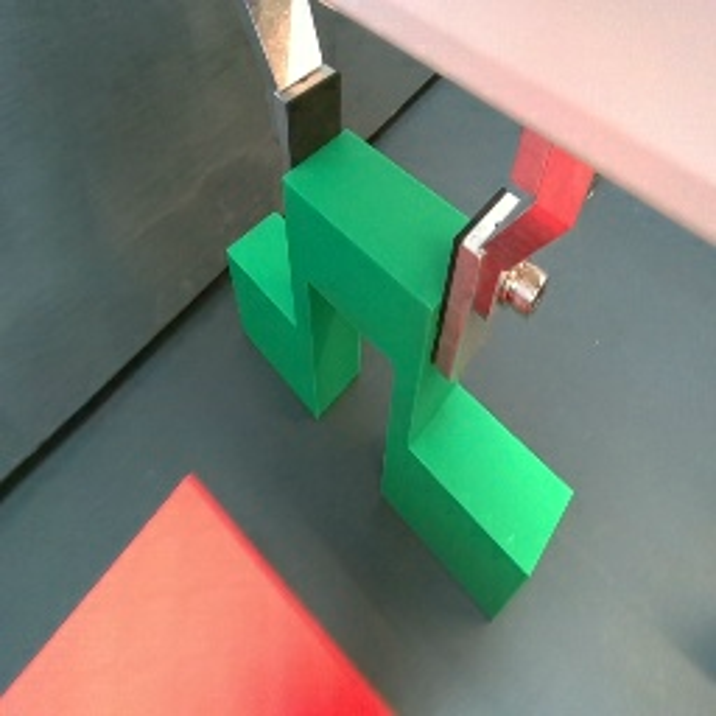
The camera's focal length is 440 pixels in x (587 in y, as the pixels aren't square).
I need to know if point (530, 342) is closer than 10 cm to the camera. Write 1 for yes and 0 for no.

0

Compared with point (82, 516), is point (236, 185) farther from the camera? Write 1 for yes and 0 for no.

1

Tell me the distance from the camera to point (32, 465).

Roughly 20.4 cm from the viewpoint.

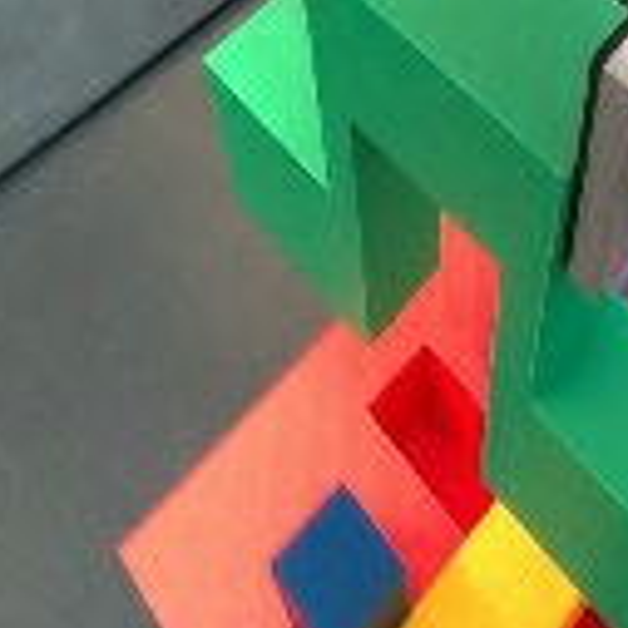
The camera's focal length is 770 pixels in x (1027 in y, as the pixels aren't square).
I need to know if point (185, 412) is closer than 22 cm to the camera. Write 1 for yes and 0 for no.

0

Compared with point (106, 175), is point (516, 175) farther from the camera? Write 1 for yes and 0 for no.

0

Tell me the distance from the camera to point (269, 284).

Roughly 41.3 cm from the viewpoint.

